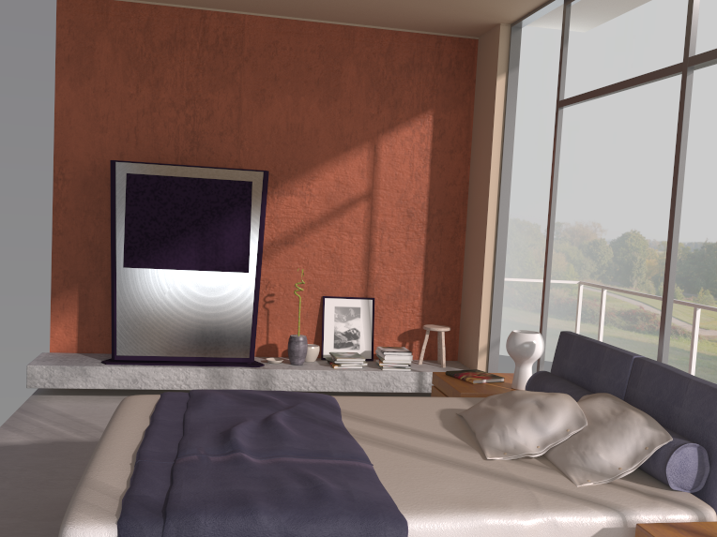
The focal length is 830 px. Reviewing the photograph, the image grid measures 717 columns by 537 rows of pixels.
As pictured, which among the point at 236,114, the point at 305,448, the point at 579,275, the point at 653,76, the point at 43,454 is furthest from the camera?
the point at 579,275

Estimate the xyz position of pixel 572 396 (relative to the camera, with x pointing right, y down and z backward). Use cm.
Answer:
(102, 61, -391)

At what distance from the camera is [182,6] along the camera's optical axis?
6.93m

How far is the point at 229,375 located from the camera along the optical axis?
21.7ft

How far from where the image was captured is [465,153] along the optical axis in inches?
292

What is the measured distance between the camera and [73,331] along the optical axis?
695 centimetres

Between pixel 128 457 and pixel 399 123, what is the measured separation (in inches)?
187

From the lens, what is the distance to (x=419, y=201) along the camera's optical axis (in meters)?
7.37

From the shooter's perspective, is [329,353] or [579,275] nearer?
[329,353]

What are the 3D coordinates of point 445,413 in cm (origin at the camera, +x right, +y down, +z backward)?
(43, 73, -412)

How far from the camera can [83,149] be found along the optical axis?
6.87 meters

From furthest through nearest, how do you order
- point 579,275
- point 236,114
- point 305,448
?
point 579,275, point 236,114, point 305,448

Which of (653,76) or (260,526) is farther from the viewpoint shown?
(653,76)

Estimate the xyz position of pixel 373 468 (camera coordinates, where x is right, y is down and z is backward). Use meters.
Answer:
(0.06, 0.76, -3.15)

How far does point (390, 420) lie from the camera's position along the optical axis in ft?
12.9

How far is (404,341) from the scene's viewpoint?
744cm

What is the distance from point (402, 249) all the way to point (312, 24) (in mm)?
2059

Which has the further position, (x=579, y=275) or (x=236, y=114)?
(x=579, y=275)

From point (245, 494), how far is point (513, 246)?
22.3 metres

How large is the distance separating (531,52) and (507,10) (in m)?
18.5

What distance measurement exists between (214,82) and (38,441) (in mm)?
3243

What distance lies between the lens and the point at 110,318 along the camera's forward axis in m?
7.00

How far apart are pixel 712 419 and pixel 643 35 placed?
21.5 metres
